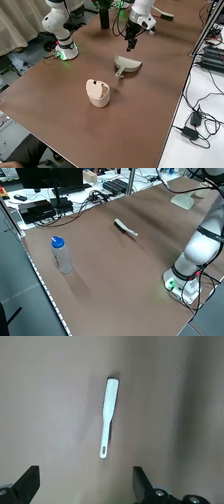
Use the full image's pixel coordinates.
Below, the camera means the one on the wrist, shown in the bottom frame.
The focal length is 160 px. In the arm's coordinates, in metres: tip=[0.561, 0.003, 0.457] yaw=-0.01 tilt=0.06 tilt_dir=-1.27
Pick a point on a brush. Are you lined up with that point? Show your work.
Brush: at (107, 415)
Spot straight below the gripper: (92, 408)
Error right in the picture ≈ 0.051 m
Error up in the picture ≈ -0.016 m
Picture right, in the arm's axes = (cos(yaw), sin(yaw)) = (cos(-0.01), sin(-0.01)) = (1.000, -0.010)
Picture up, in the arm's axes = (-sin(yaw), cos(yaw)) = (0.010, 1.000)
Move = error right × picture right + error up × picture up = 0.051 × (1.000, -0.010) + (-0.016) × (0.010, 1.000) = (0.051, -0.017) m
Goal = tip + move = (0.561, 0.003) + (0.051, -0.017) = (0.612, -0.014) m
Distance to move = √(0.051² + (-0.017)²) = 0.054 m
Lined up (within 0.02 m)? 0.054 ≥ 0.02, so no
